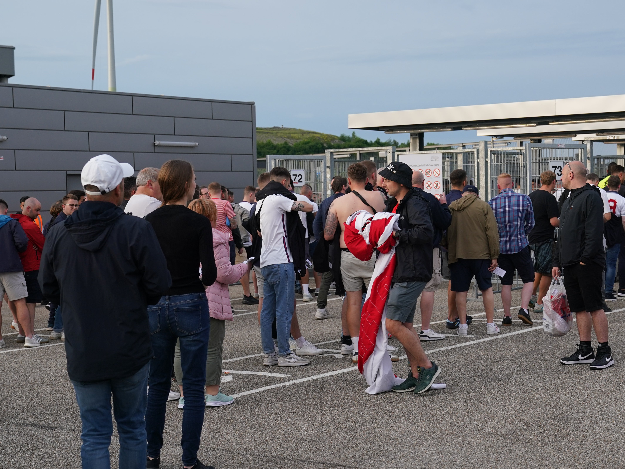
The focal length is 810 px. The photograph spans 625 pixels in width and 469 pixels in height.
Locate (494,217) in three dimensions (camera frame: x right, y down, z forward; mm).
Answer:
(2187, -202, 9635)

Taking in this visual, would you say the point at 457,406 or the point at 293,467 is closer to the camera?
the point at 293,467

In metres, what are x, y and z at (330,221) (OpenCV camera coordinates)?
(0.19, -0.13, 8.17)

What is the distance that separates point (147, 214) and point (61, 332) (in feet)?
20.7

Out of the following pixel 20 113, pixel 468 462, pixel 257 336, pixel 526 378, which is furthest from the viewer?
pixel 20 113

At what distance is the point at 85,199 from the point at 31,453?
2317 millimetres

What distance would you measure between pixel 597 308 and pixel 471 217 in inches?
96.5

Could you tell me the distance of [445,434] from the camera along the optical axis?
5.52 meters

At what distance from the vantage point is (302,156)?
1806cm

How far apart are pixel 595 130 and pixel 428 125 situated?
5.65 meters

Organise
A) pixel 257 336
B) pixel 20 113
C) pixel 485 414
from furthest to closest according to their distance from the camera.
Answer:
pixel 20 113 > pixel 257 336 > pixel 485 414

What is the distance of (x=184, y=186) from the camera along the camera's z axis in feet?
17.0

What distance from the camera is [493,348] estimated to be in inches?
341

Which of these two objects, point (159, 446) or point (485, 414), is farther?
point (485, 414)

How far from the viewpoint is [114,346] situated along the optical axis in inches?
156

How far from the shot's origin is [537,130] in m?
23.7

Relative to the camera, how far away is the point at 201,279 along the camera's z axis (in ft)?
16.5

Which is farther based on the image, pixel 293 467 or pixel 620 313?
pixel 620 313

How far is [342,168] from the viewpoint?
60.7 feet

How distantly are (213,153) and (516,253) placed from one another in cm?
1320

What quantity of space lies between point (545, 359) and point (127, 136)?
14.5 m

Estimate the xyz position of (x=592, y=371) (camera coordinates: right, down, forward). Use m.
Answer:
(2.58, 1.26, 7.35)

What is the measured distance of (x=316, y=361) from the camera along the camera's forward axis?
331 inches
